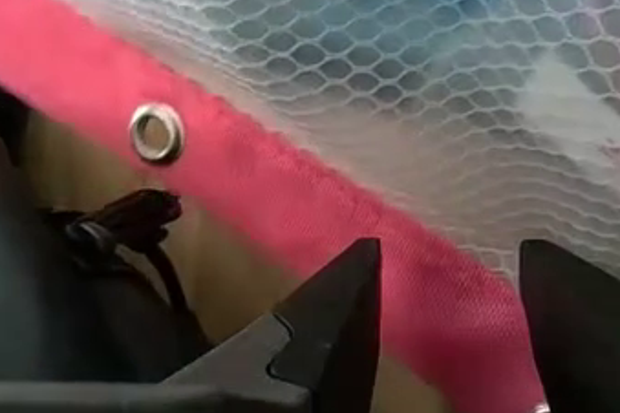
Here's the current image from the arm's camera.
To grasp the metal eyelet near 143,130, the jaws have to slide left.
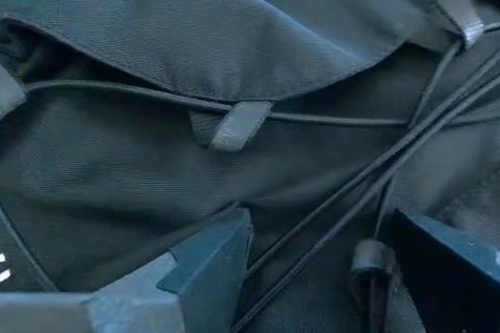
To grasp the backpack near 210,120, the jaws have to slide left.
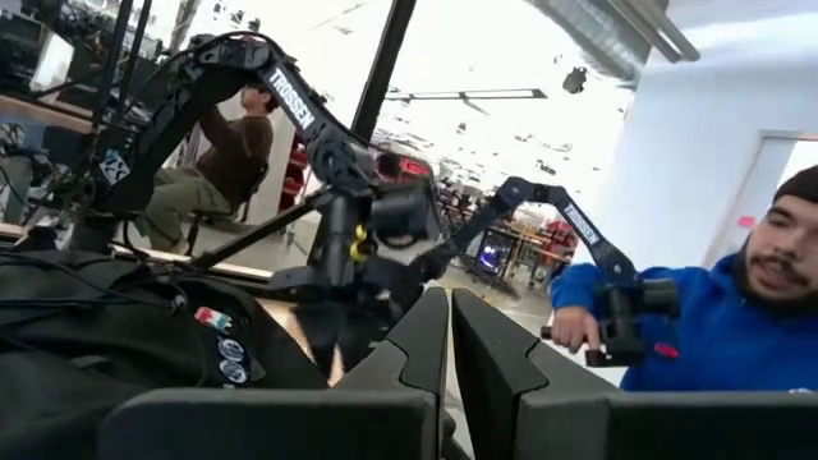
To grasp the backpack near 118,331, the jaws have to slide left.
